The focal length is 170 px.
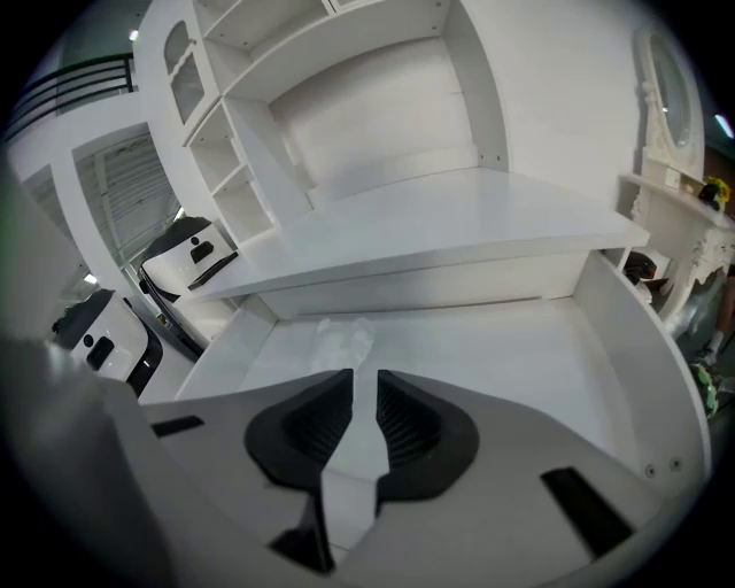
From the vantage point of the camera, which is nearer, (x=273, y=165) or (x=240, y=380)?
(x=240, y=380)

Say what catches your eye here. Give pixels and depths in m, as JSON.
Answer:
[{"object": "wad", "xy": [346, 337], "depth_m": 0.245}]

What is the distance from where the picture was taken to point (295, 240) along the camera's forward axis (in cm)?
30.9

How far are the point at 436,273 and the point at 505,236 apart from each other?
9.1 cm

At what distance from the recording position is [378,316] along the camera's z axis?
0.835 feet

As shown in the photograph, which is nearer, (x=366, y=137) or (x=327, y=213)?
(x=327, y=213)

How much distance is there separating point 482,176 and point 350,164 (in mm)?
497

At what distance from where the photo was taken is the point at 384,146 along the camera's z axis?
0.54 m

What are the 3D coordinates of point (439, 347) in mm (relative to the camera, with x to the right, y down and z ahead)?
(84, 68, 187)

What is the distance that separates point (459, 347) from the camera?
0.579 ft

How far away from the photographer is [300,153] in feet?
2.02

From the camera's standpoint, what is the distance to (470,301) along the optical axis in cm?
20.8

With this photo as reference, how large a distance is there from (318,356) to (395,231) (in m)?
0.20

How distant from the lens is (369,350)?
0.711ft

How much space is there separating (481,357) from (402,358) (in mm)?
88

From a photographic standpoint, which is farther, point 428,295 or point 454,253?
point 428,295

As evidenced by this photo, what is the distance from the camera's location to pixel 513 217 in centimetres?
13.3

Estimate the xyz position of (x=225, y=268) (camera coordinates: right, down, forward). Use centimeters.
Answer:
(-38.0, -5.5, 39.0)
